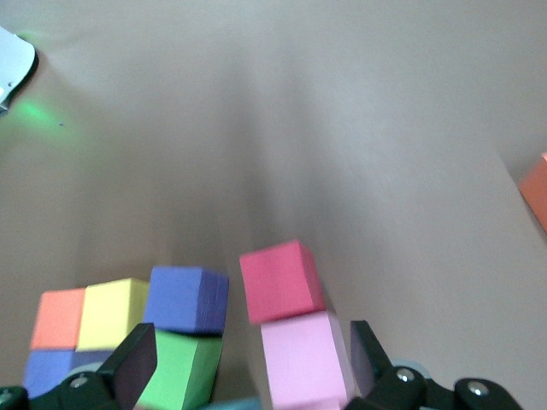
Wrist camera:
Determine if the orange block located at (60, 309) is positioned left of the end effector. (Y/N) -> Y
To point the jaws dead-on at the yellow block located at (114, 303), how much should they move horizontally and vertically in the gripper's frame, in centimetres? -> Left: 15.1 centimetres, down: 5.8 centimetres
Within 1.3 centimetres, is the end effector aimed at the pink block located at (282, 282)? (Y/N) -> N
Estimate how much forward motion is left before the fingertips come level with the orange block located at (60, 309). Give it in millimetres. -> 184 millimetres
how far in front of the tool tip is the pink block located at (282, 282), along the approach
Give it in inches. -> 4.7 inches
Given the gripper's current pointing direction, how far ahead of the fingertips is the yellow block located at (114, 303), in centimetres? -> 16.5 centimetres
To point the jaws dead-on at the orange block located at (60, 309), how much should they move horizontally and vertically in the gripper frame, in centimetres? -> Left: 22.0 centimetres, down: 7.3 centimetres
